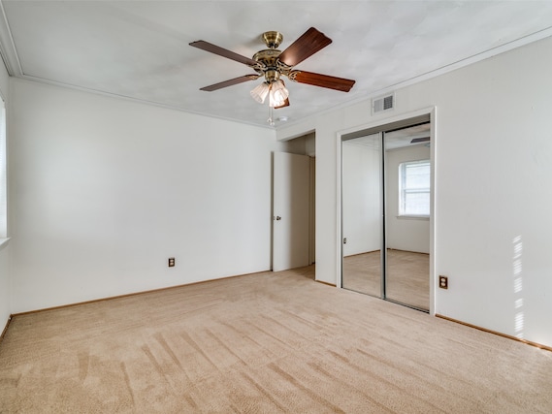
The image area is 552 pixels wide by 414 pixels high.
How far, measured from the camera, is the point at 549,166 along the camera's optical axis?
216cm

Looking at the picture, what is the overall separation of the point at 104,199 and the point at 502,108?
423 cm

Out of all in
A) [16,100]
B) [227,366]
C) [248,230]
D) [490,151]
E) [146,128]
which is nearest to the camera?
[227,366]

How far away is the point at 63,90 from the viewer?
3280mm

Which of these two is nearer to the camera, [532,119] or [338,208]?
[532,119]

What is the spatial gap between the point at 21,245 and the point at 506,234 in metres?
4.67

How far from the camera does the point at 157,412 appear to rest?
164 centimetres

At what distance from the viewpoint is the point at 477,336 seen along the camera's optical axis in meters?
2.40

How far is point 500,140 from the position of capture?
2.42m

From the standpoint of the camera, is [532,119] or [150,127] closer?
[532,119]

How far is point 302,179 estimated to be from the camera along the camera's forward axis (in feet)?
17.0

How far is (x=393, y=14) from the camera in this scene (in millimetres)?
1947

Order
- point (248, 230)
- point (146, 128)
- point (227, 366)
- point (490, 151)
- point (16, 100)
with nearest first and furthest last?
point (227, 366) < point (490, 151) < point (16, 100) < point (146, 128) < point (248, 230)

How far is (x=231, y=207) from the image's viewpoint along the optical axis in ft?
14.9

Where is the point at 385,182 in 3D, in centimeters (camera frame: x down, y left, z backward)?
(-29, -131, -338)

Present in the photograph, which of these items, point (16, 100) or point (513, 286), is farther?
point (16, 100)

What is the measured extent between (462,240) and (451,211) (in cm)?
29

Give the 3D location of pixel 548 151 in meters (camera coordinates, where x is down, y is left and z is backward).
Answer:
(-0.43, -2.14, -2.16)

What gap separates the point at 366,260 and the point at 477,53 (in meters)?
2.45

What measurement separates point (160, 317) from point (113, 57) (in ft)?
8.18

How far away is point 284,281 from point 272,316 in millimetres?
1313

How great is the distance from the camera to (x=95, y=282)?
3.50m

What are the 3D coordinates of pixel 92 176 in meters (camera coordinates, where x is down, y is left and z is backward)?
(-0.35, 2.13, -3.46)
